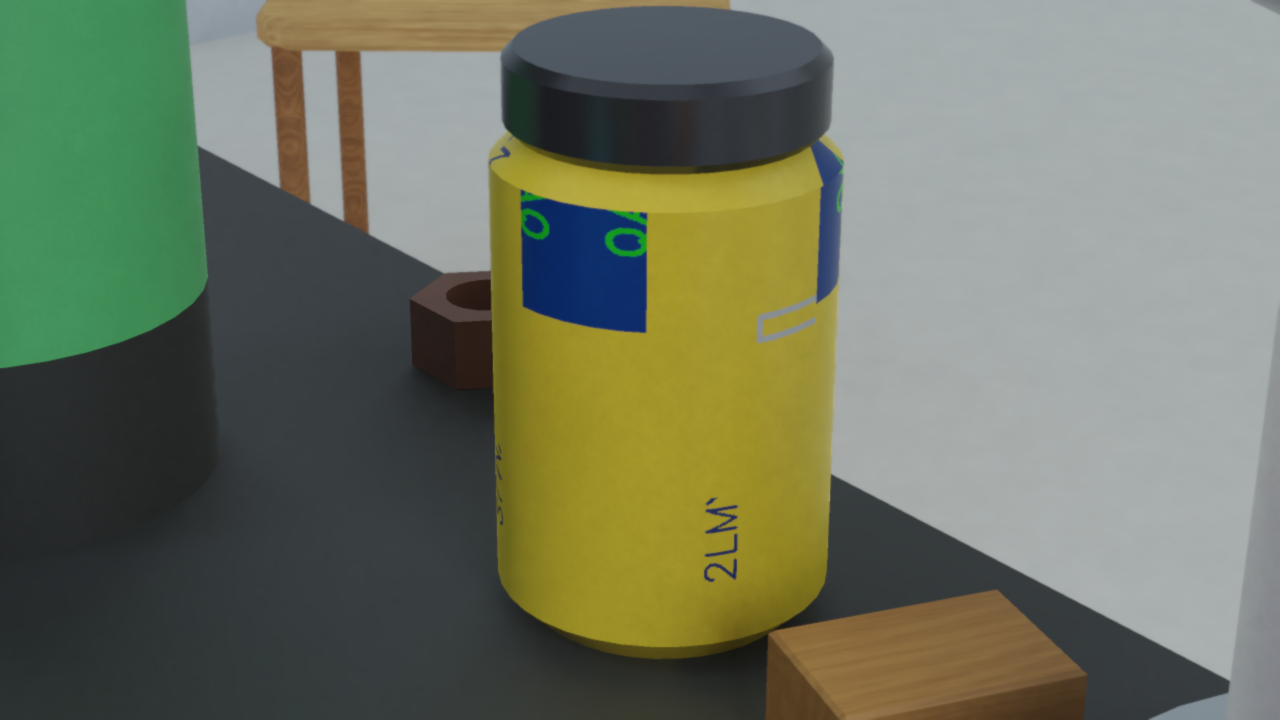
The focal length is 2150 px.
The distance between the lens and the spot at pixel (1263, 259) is 271 cm.
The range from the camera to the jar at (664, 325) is 35 cm.
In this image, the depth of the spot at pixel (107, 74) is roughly 40 cm.
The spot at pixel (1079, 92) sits 342 cm from the camera.
